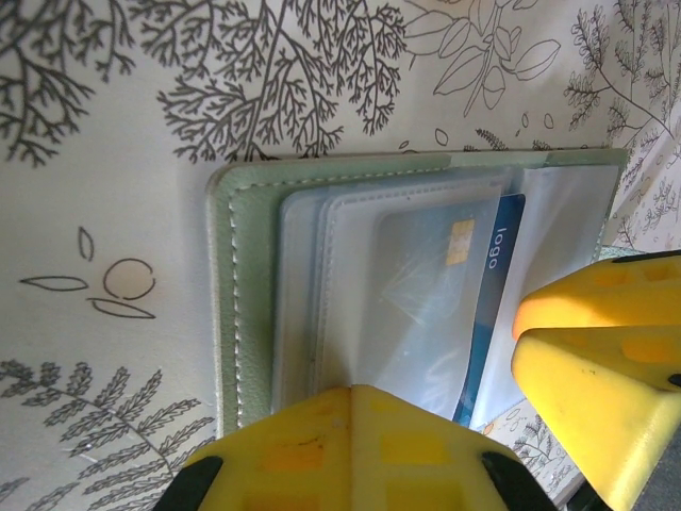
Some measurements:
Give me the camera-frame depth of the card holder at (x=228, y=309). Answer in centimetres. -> 7.6 centimetres
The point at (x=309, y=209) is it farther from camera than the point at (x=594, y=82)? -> no
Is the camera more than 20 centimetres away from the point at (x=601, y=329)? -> no
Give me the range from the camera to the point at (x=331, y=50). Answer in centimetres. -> 7.2 centimetres
